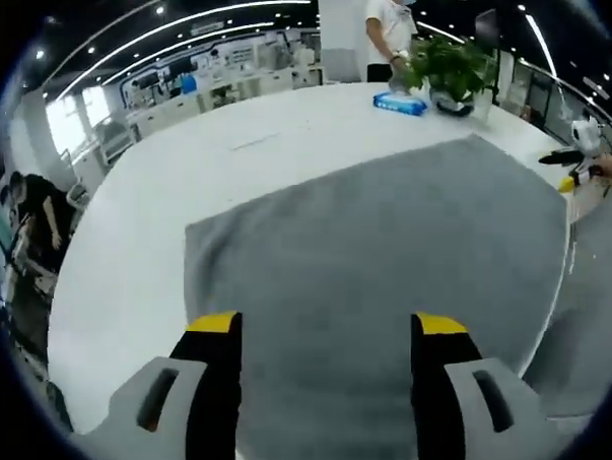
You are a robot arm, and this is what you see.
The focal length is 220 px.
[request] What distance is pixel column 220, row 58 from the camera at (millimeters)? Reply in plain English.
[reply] From where the picture was taken, pixel column 220, row 58 is about 4017 millimeters away.
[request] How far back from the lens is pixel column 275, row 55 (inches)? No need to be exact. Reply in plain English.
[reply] Looking through the camera, pixel column 275, row 55 is about 99 inches away.
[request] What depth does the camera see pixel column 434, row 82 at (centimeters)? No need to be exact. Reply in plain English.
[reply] From where the picture was taken, pixel column 434, row 82 is about 48 centimeters away.
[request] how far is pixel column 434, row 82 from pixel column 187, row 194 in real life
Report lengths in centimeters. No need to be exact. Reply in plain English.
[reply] The vector from pixel column 187, row 194 to pixel column 434, row 82 has a length of 76 centimeters.
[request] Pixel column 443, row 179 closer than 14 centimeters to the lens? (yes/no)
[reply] No.
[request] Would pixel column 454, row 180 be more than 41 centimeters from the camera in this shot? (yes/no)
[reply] No.
